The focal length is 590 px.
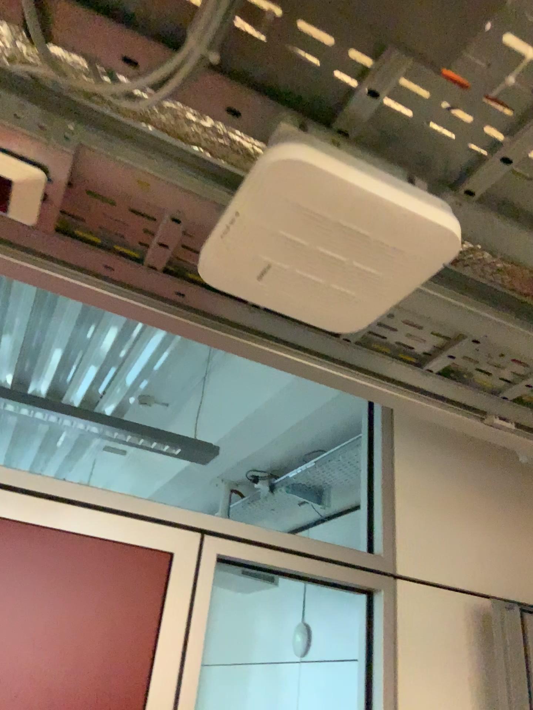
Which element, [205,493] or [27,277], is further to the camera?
[205,493]

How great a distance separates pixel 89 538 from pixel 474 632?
91cm

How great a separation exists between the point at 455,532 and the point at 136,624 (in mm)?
820

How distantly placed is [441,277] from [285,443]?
232 centimetres

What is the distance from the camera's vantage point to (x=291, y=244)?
593 millimetres

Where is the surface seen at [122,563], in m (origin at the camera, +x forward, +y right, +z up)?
(1.12, -0.27, -0.41)

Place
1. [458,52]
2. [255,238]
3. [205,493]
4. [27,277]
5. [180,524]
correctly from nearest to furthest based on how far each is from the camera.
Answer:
[458,52] → [255,238] → [27,277] → [180,524] → [205,493]

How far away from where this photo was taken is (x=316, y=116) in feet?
1.84

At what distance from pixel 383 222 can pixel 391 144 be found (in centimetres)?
9

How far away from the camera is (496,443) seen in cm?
127

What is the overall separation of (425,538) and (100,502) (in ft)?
2.58

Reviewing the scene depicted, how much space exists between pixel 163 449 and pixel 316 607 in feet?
4.39

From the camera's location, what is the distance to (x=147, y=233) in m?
0.74

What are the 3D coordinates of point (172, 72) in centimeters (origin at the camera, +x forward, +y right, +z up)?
(53, -8, 25)

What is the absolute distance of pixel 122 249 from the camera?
0.77m

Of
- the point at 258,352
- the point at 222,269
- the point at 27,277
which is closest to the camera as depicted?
the point at 222,269

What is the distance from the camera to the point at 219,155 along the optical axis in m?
0.82

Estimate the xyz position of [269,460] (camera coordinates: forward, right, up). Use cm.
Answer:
(330, 2, -63)

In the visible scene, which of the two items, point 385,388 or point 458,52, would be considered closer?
point 458,52

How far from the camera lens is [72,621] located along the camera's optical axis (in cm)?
104

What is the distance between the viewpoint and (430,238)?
57cm

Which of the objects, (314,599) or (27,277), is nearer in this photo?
(27,277)

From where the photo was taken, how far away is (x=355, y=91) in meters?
0.53
